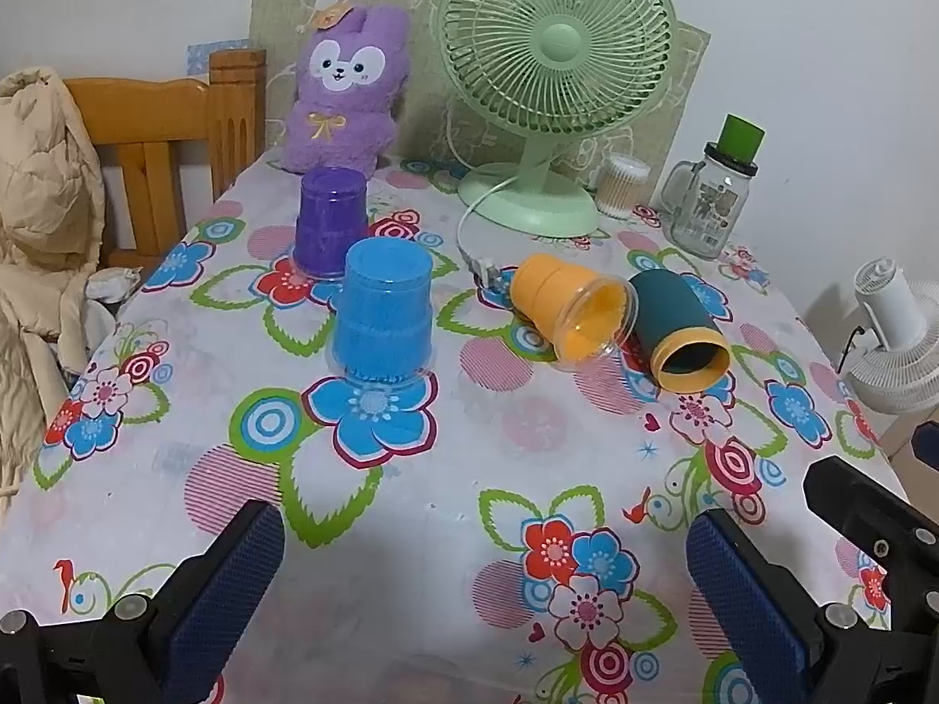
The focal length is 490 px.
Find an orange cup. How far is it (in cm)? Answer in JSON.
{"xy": [566, 309], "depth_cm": 32.7}
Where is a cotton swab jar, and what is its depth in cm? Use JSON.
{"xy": [623, 184], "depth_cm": 57.6}
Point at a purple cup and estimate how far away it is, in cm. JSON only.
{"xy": [329, 219], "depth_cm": 35.1}
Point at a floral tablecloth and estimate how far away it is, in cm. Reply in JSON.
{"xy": [444, 445], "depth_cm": 29.1}
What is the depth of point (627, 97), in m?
0.394
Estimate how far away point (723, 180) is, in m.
0.510
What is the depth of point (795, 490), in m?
0.313
